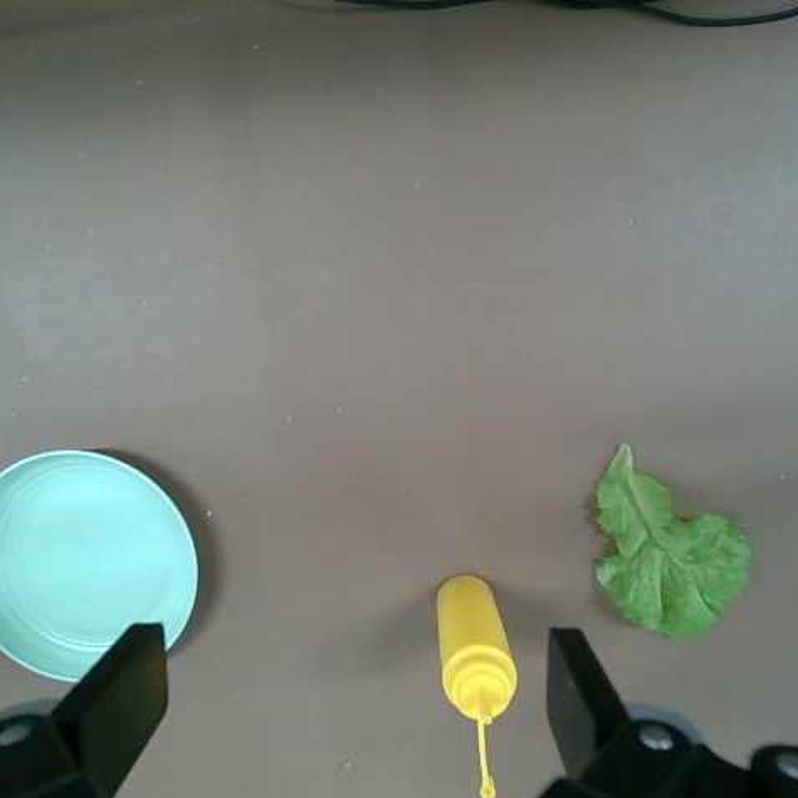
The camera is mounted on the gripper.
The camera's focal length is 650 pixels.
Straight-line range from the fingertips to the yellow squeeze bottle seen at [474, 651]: 10.9 inches.
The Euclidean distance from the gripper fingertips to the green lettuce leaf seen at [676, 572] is 17.5 inches.
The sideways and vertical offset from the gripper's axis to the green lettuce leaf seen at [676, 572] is 9.3 inches to the right and 4.7 inches down.
